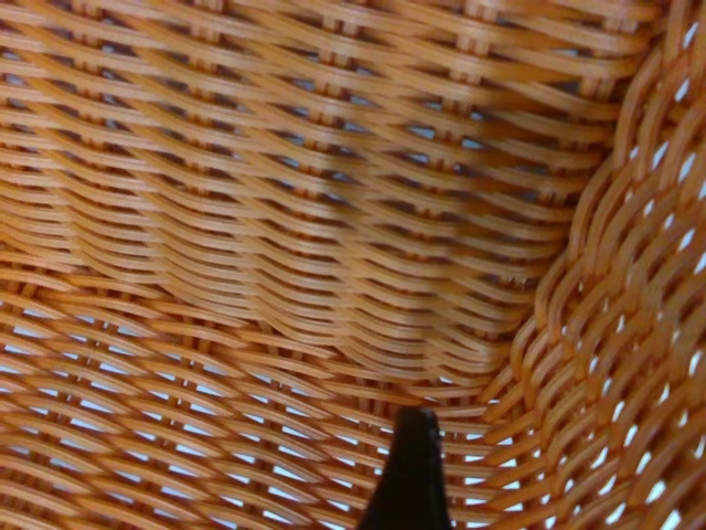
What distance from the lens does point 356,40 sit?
141mm

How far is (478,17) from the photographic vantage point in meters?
0.134

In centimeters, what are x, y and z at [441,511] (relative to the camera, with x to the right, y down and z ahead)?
(1.3, 3.2, 9.0)

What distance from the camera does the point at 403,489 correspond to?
3.72 inches

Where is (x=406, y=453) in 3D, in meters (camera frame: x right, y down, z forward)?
(0.009, 0.028, 0.104)

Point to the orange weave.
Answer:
(277, 221)

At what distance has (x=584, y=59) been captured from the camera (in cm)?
13.4

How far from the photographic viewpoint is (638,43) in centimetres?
13.1

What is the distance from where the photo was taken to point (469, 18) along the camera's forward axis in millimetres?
135

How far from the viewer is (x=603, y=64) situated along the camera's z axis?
13.4 centimetres

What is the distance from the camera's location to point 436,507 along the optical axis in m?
0.091
